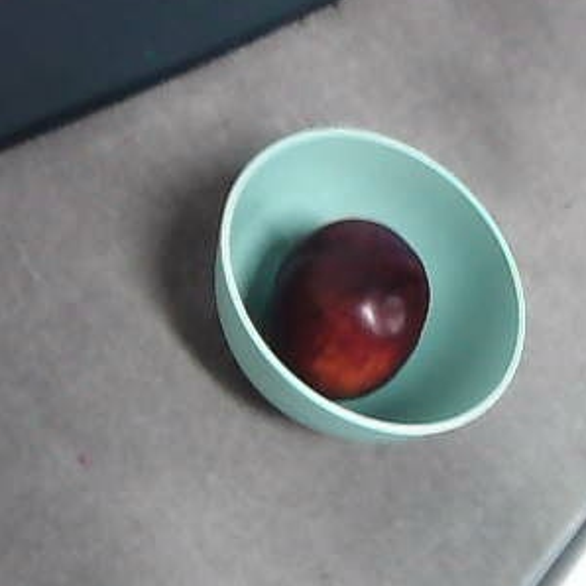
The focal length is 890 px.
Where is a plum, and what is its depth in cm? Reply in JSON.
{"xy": [352, 305], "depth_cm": 31.0}
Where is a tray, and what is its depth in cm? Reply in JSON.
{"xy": [12, 26], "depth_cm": 35.0}
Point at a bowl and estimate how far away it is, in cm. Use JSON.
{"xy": [474, 349], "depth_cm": 34.8}
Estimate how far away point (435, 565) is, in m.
0.35
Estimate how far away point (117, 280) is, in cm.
33.5
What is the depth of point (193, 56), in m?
0.38
